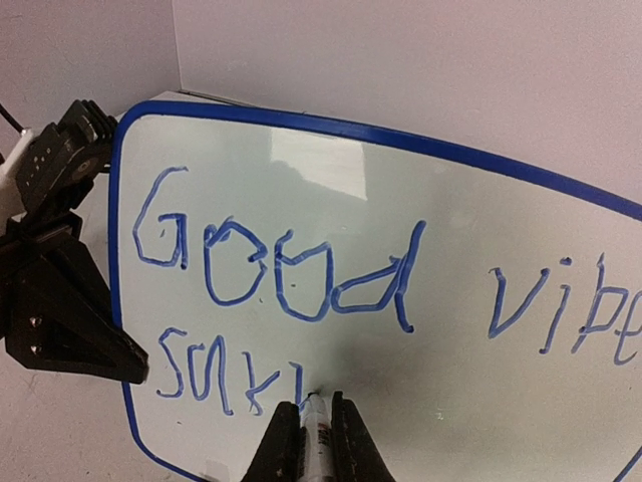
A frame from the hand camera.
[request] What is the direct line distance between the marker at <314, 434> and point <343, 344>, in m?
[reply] 0.046 metres
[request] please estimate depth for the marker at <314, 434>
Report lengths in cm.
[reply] 7.7 centimetres
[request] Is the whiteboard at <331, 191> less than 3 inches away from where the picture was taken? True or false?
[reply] false
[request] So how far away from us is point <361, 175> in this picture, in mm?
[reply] 103 millimetres
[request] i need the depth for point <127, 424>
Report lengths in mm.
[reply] 209 millimetres
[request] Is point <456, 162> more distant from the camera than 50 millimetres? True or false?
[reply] true
